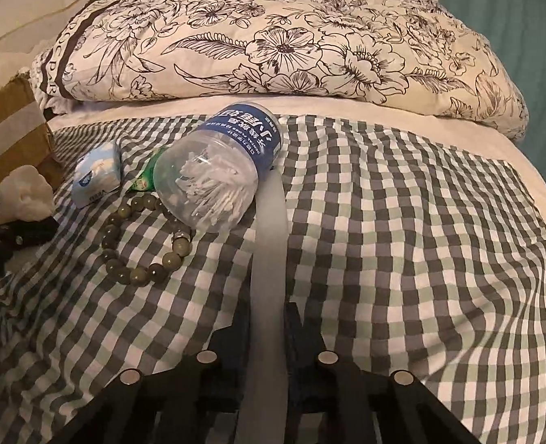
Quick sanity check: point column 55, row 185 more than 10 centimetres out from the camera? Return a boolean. true
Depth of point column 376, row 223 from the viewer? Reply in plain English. The depth is 16.0 centimetres.
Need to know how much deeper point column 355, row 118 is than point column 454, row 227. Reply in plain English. Looks like 13.8 centimetres.
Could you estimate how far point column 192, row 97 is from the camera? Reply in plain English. The camera is 36.2 centimetres from point column 192, row 97.
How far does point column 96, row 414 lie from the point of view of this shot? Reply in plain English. I'd say 3.7 centimetres.
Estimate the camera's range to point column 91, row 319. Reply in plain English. About 11.5 centimetres from the camera.
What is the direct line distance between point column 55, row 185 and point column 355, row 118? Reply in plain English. Around 37.5 centimetres.
